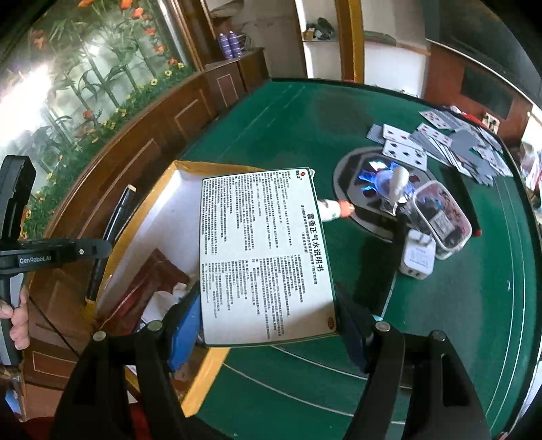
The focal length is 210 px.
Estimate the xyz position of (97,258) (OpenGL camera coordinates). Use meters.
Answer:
(-0.183, -0.032, -0.165)

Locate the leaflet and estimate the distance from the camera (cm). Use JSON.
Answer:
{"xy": [261, 254], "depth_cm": 10.6}

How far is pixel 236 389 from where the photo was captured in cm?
17.3

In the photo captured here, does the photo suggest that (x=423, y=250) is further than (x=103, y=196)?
No

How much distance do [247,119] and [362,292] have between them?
43.1cm

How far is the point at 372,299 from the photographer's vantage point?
199mm

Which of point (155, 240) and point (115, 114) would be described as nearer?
point (155, 240)

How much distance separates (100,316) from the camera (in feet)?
0.735

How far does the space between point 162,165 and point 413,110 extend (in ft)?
3.834

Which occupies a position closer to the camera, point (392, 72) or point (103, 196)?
point (103, 196)

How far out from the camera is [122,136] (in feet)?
2.398

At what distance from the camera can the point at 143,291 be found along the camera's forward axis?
0.741 ft

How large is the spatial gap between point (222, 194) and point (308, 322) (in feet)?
0.279

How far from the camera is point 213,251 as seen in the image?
10.7 centimetres

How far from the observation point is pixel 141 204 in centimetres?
28.7

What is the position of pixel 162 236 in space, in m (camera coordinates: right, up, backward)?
(-0.167, -0.011, -0.296)

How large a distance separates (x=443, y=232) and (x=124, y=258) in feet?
1.502

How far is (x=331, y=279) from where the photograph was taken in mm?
101
